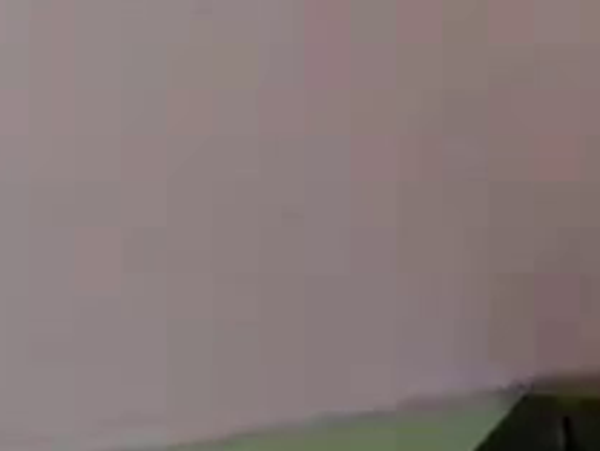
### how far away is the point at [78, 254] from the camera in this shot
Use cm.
12.8 centimeters

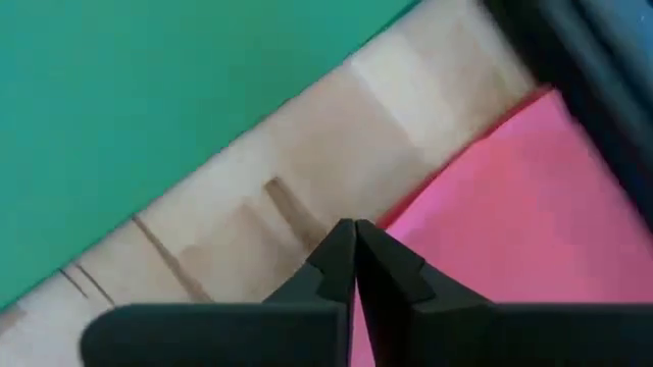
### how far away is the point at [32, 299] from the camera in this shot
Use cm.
10.8 centimeters

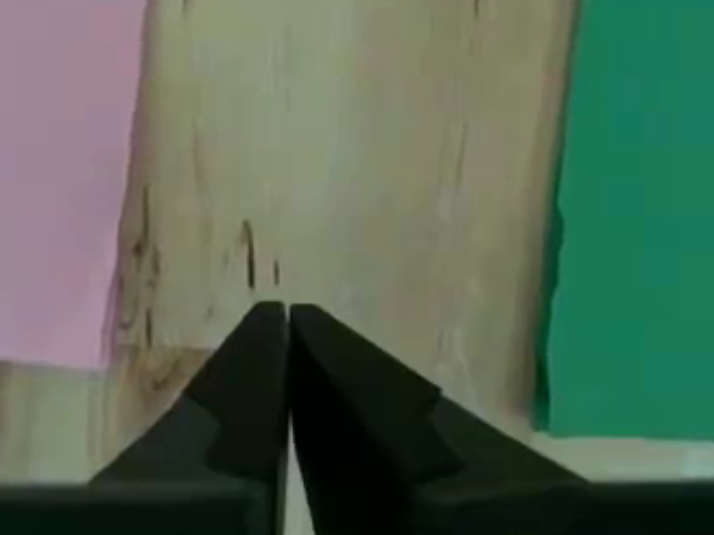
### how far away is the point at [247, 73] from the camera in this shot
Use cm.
14.3 centimeters

